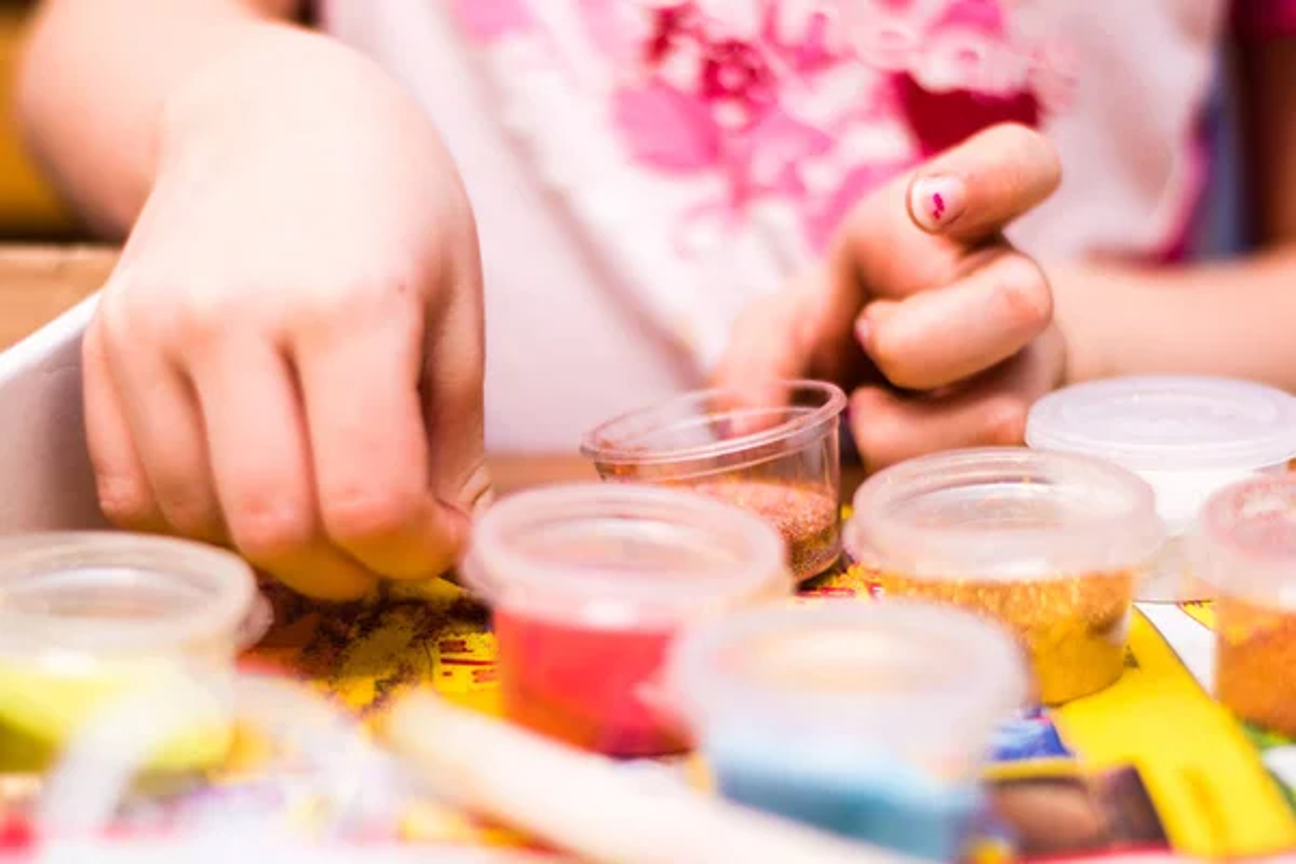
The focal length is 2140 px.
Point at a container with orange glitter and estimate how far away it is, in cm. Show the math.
Position in the image: (1018, 551)
Endpoints: (860, 489), (1132, 597)
Size in the image = sqrt((1132 - 860)**2 + (597 - 489)**2) = 293 px
True size ~ 4.0 cm
Depth = focal length * true size / size in the image = 2140 * 4.0 / 293 = 29.2 cm
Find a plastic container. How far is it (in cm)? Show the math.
Position in the image: (854, 713)
Endpoints: (672, 692), (992, 735)
Size in the image = sqrt((992 - 672)**2 + (735 - 692)**2) = 323 px
True size ~ 3.7 cm
Depth = focal length * true size / size in the image = 2140 * 3.7 / 323 = 24.5 cm
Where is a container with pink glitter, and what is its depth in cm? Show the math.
Position in the image: (741, 459)
Endpoints: (595, 428), (839, 482)
Size in the image = sqrt((839 - 595)**2 + (482 - 428)**2) = 250 px
True size ~ 3.9 cm
Depth = focal length * true size / size in the image = 2140 * 3.9 / 250 = 33.4 cm
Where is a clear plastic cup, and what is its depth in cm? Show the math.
Position in the image: (610, 601)
Endpoints: (502, 679), (744, 510)
Size in the image = sqrt((744 - 502)**2 + (679 - 510)**2) = 295 px
True size ~ 3.8 cm
Depth = focal length * true size / size in the image = 2140 * 3.8 / 295 = 27.6 cm
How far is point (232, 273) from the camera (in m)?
0.297
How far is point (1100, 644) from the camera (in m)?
0.293
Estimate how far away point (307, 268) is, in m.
0.295
